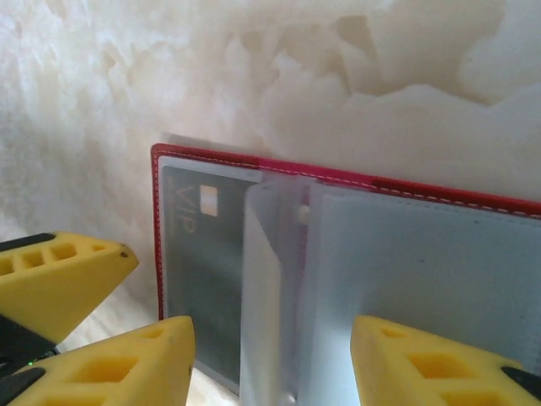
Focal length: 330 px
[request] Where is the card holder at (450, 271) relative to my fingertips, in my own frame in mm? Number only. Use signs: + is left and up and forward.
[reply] -44, +22, -1
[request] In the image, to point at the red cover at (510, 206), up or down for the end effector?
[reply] up
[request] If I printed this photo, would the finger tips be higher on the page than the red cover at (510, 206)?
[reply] no
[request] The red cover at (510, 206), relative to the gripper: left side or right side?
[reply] right
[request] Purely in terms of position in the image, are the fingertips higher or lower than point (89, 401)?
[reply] higher
